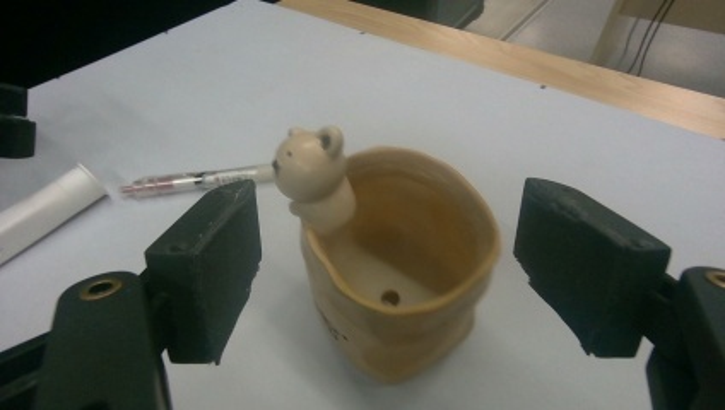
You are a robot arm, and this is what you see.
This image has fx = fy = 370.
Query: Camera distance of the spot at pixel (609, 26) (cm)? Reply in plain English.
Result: The distance between the lens and the spot at pixel (609, 26) is 133.5 cm.
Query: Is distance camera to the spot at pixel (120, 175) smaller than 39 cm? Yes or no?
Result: Yes.
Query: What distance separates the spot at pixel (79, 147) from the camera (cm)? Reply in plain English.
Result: The spot at pixel (79, 147) is at a depth of 29.6 cm.
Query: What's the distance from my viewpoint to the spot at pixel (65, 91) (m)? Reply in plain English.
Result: The spot at pixel (65, 91) has a depth from the camera of 0.355 m.
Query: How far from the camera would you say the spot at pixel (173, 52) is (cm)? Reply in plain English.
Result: The spot at pixel (173, 52) sits 40.3 cm from the camera.
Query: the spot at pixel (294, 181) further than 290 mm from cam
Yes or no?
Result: No.
